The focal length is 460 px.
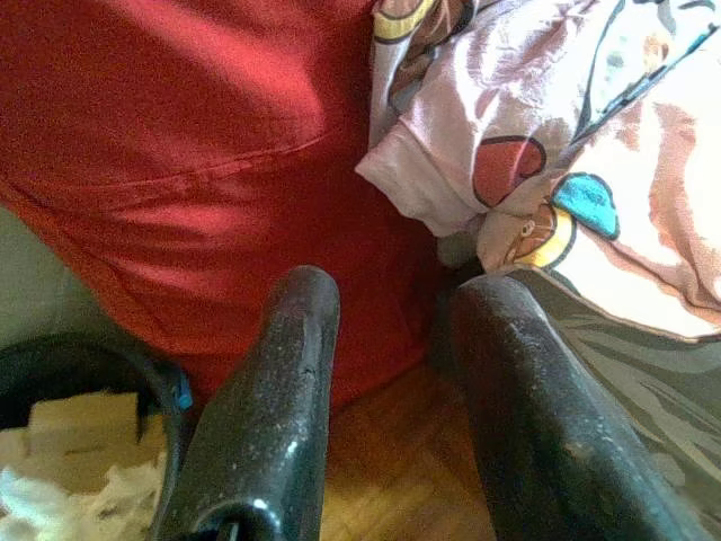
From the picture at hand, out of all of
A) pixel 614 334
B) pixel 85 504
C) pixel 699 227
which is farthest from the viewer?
pixel 85 504

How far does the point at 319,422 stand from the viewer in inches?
2.47

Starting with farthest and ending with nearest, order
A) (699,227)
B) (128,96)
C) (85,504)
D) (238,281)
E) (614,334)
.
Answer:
1. (85,504)
2. (238,281)
3. (614,334)
4. (699,227)
5. (128,96)

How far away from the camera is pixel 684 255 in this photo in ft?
0.908

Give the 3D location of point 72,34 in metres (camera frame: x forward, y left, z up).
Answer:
(0.201, 0.128, 0.106)

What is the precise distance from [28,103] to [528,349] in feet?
0.857

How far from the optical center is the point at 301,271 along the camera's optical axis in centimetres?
9.9

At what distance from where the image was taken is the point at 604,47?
1.047 ft

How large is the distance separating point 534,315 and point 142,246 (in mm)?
319

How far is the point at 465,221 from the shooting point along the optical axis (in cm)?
37.9

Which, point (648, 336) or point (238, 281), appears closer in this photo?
point (648, 336)

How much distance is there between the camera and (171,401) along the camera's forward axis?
1.279ft

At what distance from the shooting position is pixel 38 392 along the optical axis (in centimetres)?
48.8

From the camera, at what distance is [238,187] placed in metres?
0.333

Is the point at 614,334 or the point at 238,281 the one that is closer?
the point at 614,334

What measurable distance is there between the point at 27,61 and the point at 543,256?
287 millimetres

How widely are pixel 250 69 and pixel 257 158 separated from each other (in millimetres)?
70

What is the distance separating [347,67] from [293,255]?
171 millimetres

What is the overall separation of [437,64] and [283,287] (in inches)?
11.47

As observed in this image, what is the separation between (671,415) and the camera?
0.330 m

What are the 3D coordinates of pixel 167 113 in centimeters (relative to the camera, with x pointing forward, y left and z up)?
(25.6, 11.0, 9.0)

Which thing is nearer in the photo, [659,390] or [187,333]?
[659,390]

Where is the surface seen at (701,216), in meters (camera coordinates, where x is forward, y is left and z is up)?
(0.281, -0.212, 0.034)
